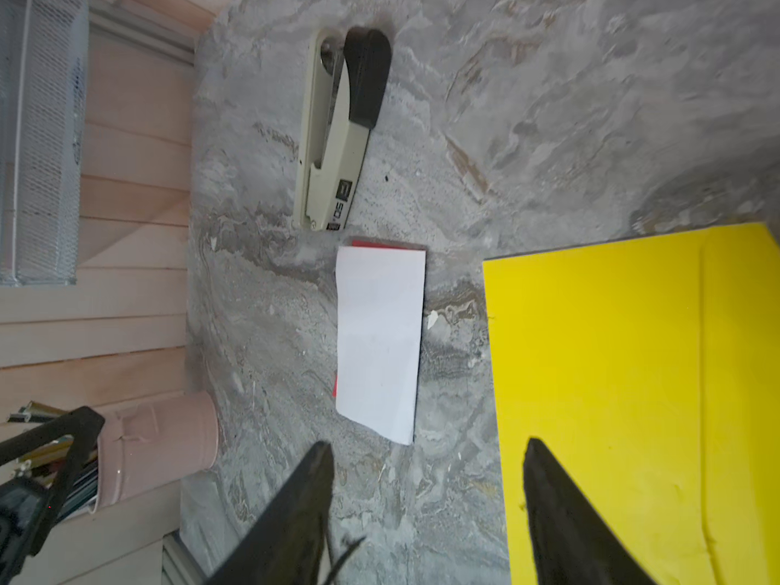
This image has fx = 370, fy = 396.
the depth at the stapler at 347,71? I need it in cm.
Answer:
It's roughly 27.0 cm from the lens.
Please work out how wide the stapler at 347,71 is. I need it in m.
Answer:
About 0.055 m.
